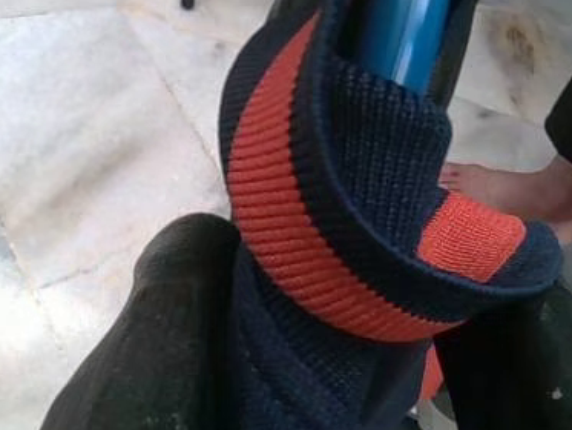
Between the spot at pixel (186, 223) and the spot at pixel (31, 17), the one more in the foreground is the spot at pixel (186, 223).
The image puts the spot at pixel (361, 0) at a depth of 6.3 cm.
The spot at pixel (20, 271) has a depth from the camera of 82.9 cm.
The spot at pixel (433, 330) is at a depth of 6.6 cm.
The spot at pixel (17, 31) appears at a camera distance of 101.7 cm.
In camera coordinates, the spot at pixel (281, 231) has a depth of 6.3 cm.
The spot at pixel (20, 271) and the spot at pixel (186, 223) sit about 81.9 cm from each other.
